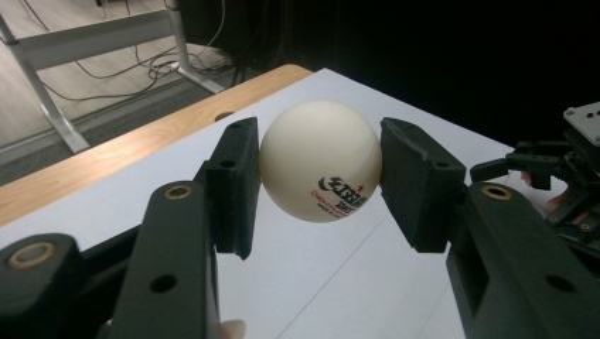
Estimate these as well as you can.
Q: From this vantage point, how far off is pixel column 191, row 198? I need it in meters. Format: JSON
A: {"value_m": 0.08}
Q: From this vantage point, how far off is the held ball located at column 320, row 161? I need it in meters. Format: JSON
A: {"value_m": 0.10}
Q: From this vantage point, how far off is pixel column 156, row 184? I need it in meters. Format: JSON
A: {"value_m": 0.39}
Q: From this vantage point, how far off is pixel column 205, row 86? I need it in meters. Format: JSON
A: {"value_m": 1.91}
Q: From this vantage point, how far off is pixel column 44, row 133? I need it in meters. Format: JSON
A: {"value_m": 1.52}
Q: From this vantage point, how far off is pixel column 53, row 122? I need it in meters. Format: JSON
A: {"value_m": 1.52}
